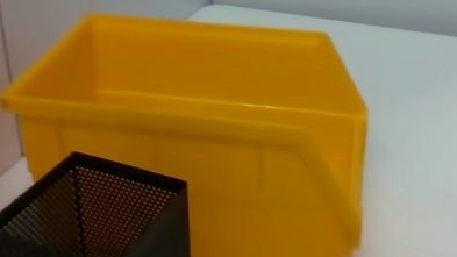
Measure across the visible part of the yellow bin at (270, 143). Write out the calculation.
Physical size ~ 22.2 cm
Opposite edges: (22, 130), (363, 158)
Size in pixels = sqrt((363 - 22)**2 + (158 - 130)**2) = 342 px
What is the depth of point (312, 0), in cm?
88.6
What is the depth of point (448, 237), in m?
0.496
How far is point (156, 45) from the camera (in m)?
0.532
